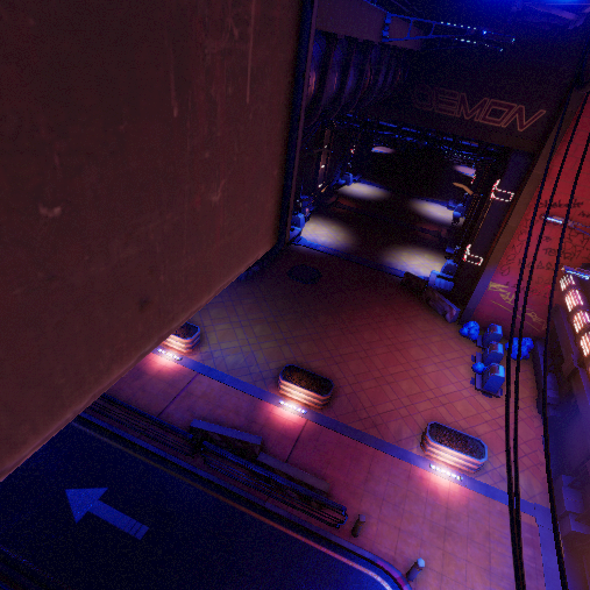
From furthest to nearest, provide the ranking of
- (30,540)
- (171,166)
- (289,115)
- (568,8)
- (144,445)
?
(568,8) → (144,445) → (30,540) → (289,115) → (171,166)

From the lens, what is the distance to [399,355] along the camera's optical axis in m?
18.2

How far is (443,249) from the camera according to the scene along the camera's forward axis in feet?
94.8

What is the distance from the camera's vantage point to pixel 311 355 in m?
17.5

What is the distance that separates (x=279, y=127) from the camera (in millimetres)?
2410

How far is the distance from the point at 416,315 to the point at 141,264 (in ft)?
68.8

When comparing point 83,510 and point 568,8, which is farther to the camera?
point 568,8

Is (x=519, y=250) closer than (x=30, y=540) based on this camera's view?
No

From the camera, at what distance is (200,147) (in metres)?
1.75

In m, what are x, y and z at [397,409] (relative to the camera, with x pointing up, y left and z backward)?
(-4.83, -4.36, -15.46)

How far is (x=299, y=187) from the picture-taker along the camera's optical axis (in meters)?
29.6

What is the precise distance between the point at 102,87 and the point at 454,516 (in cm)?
1476

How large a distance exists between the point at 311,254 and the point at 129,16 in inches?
962

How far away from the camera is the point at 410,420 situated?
1504 centimetres

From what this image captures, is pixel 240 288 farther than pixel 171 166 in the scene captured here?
Yes

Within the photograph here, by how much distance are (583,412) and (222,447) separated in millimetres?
13060

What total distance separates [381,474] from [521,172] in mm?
15765

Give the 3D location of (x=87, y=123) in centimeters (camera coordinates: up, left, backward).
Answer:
(53, 64, -121)

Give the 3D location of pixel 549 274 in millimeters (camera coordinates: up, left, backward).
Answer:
(1034, -12662, -17756)

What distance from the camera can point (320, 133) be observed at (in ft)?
97.7

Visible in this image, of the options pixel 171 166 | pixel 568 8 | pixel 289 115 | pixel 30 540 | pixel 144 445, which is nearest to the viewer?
pixel 171 166

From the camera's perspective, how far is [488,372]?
16705mm

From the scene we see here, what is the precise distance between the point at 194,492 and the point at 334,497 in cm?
453
